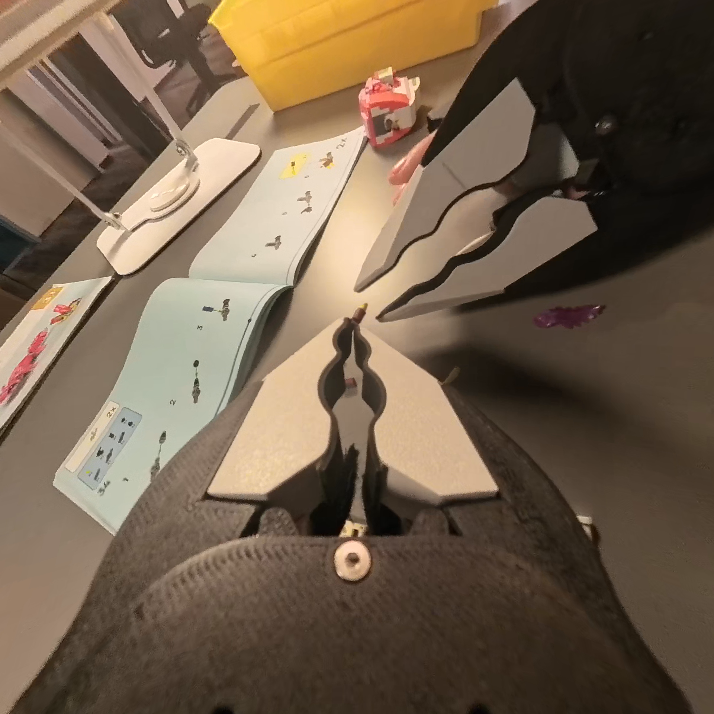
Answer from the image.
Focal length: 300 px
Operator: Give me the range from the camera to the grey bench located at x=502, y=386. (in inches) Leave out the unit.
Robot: 5.8
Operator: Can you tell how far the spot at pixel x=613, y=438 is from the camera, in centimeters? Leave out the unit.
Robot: 12.3
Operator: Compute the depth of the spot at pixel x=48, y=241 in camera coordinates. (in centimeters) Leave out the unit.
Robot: 269.3
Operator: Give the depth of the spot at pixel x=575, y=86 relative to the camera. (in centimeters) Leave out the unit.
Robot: 10.4
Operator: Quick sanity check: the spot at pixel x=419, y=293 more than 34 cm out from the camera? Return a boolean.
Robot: False
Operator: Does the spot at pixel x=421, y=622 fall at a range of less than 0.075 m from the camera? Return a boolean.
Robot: True
